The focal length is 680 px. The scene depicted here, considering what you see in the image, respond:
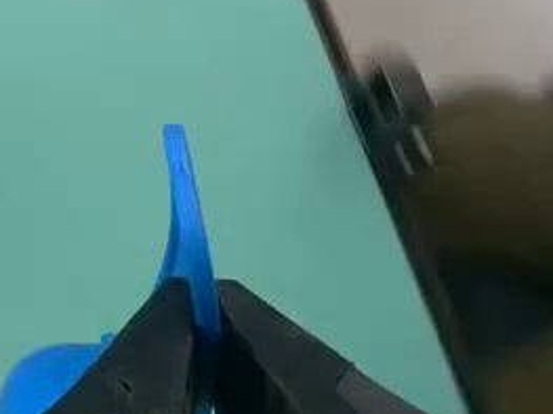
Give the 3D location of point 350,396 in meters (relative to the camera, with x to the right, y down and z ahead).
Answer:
(0.007, 0.019, 0.071)

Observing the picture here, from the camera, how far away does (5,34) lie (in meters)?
0.419

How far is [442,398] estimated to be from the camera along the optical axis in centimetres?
41.8

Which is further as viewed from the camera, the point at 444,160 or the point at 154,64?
the point at 444,160

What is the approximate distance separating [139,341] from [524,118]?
0.774 m

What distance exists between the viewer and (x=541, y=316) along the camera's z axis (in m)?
0.807

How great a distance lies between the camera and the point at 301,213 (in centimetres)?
43.8

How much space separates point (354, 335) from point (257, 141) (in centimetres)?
13.5

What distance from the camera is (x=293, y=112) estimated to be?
0.472 m

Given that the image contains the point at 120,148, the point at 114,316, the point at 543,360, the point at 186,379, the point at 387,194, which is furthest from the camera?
the point at 543,360

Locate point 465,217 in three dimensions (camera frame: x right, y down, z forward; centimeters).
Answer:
(19.6, 1.1, 78.1)

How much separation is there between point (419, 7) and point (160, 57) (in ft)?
5.166

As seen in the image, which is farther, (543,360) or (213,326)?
(543,360)

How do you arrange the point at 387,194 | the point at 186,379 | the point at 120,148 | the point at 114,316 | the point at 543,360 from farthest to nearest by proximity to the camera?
the point at 543,360 → the point at 387,194 → the point at 120,148 → the point at 114,316 → the point at 186,379

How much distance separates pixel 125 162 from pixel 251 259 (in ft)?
0.314

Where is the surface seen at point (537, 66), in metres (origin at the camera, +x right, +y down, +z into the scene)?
(0.656, -0.366, 1.908)

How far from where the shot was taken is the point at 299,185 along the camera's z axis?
0.447 meters

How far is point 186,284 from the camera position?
0.101 meters

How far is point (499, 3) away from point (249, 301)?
6.795 feet

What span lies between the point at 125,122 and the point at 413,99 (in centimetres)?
18.0

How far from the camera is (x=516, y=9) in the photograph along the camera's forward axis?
200.4 cm

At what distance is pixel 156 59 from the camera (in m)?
0.451

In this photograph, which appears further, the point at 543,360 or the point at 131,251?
the point at 543,360
